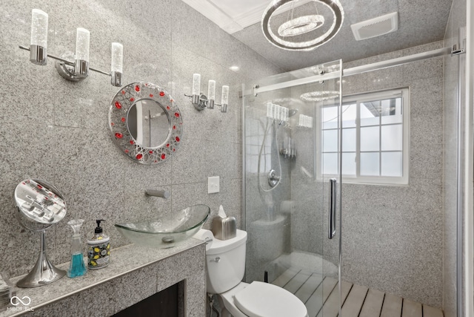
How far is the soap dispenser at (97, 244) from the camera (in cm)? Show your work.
Endpoints: (98, 219), (98, 269)
True span ≈ 21.6 cm
Apparent span = 269 − 219 = 50 px
Focal length ≈ 240 px
Depth = focal length × true span ÷ apparent span = 240 × 21.6 ÷ 50 = 103.7 cm
